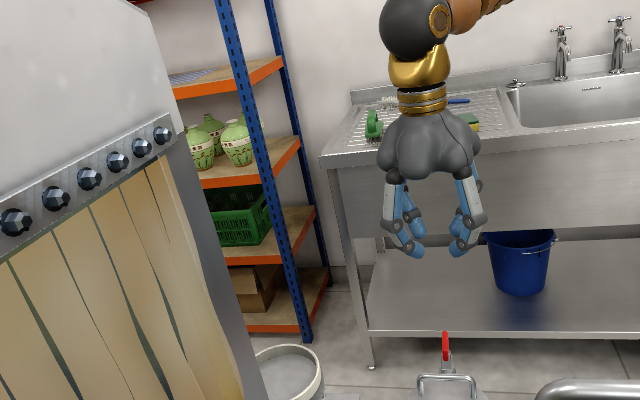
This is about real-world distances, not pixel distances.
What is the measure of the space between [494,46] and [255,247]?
4.000 ft

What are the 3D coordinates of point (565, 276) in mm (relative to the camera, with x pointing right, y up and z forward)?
(935, -291, 1808)

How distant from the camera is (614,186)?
1.301 m

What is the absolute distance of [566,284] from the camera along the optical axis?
5.790 ft

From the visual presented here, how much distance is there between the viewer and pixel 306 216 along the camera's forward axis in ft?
7.058

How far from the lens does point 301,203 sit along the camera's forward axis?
2.274 metres

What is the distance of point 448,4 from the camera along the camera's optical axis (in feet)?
1.770

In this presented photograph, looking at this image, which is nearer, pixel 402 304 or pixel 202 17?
pixel 402 304

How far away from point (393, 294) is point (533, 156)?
2.732ft

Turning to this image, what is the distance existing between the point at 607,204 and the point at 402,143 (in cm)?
103.8

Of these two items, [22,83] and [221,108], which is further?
[221,108]

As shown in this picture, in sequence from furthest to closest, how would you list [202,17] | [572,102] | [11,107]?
[202,17], [572,102], [11,107]

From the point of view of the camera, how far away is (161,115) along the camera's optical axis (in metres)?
0.315

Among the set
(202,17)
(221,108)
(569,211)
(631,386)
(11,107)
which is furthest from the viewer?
(221,108)

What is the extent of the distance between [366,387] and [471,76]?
4.084 feet

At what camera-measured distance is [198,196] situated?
36.2cm

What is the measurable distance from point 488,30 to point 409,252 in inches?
56.17

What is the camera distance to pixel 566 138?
127.0 centimetres

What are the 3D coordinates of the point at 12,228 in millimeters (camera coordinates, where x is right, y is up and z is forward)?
(-130, -12, 201)

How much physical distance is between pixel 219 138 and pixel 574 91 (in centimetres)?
137.1

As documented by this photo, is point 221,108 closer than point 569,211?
No

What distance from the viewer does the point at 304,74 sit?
1.998 m

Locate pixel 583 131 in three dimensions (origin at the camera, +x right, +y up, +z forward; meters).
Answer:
(0.696, 0.181, 1.253)
